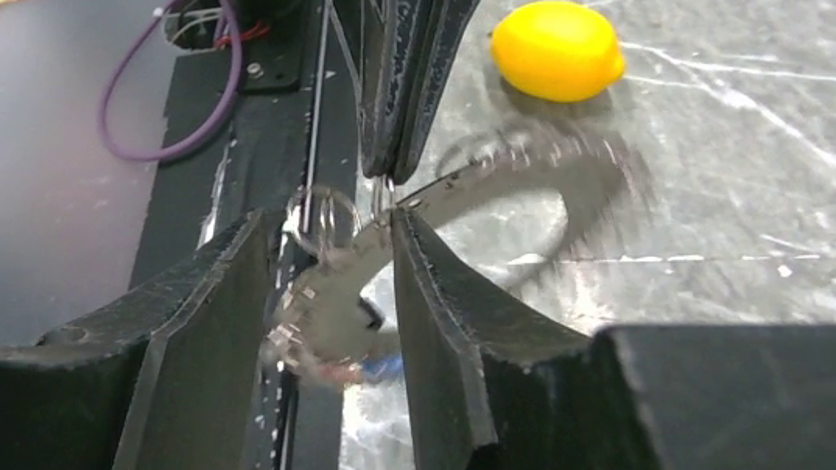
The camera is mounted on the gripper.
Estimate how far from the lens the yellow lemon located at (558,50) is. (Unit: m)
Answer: 0.397 m
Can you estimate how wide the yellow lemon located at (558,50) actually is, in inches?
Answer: 3.0 in
